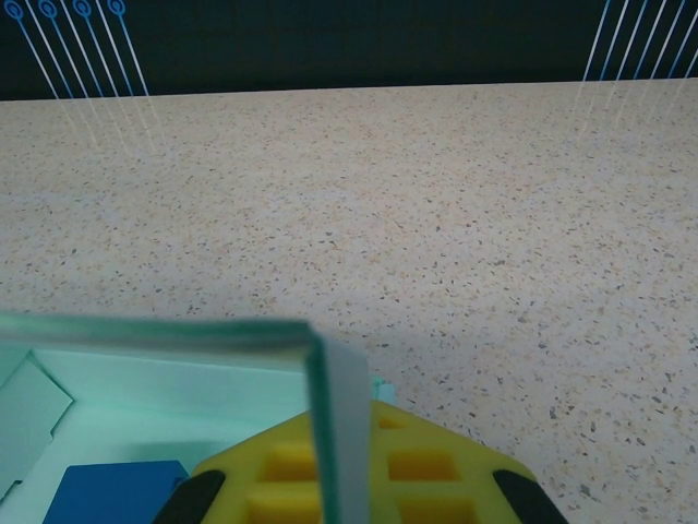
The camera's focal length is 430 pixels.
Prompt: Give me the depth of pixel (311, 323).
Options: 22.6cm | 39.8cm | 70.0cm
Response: 22.6cm

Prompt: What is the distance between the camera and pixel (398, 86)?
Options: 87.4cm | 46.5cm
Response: 46.5cm

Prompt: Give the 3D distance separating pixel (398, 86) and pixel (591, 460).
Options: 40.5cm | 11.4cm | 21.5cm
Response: 40.5cm

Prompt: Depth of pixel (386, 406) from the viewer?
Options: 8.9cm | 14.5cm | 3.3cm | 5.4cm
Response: 8.9cm

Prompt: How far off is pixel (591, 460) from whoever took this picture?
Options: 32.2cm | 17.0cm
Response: 17.0cm

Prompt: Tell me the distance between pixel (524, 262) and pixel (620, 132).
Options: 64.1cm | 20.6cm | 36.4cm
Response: 20.6cm

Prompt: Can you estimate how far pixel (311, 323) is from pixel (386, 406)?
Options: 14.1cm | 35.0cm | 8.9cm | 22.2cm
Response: 14.1cm

